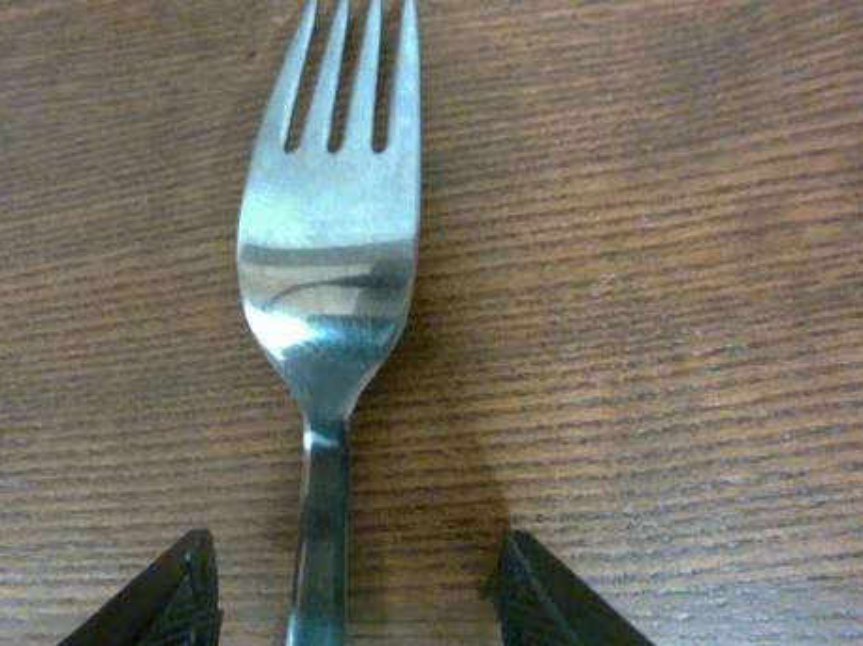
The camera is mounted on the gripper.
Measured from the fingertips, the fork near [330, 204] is 6cm away.
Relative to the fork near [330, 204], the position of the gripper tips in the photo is lower.
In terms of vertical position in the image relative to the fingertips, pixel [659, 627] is further down.
